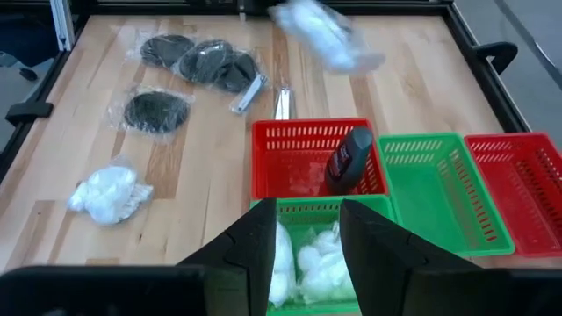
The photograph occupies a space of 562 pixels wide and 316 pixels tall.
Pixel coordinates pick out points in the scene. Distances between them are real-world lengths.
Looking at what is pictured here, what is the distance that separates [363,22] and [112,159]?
52.0cm

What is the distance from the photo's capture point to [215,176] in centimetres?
38.5

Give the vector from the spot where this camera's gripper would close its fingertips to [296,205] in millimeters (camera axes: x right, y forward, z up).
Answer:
(6, 205, -33)

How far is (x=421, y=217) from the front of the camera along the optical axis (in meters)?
0.362

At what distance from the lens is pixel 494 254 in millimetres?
287

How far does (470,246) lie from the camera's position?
33.8 centimetres

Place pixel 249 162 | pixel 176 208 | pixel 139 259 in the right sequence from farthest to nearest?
pixel 249 162 > pixel 176 208 > pixel 139 259

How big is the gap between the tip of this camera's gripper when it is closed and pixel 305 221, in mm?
241

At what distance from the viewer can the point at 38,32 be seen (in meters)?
0.955

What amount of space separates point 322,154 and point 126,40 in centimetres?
42.5

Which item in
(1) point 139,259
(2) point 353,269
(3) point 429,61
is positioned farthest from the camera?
(3) point 429,61

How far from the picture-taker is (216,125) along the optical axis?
431 millimetres

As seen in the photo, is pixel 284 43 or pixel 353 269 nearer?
pixel 353 269

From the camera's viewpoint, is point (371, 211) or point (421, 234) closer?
point (371, 211)

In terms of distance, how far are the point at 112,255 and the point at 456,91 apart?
0.564 m

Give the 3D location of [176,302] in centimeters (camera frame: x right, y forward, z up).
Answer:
(-1.3, 3.6, -1.8)

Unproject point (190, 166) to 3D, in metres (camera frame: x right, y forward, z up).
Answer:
(-0.126, 0.393, -0.010)

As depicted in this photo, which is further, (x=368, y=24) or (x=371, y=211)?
(x=368, y=24)

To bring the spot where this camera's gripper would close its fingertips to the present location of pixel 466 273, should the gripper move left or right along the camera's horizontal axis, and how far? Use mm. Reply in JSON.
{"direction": "right", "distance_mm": 18}

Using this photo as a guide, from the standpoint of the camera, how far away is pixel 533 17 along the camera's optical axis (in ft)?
6.886

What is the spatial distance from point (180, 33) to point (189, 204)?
13.95 inches

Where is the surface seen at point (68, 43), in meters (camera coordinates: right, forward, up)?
(-0.383, 0.504, 0.208)

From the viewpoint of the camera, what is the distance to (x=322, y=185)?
0.381 m

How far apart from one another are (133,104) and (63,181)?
0.474ft

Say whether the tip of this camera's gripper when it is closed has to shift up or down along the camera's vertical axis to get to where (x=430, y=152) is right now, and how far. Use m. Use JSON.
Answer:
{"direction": "up", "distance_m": 0.028}

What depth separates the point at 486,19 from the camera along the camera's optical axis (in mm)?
2069

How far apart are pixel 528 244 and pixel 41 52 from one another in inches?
54.68
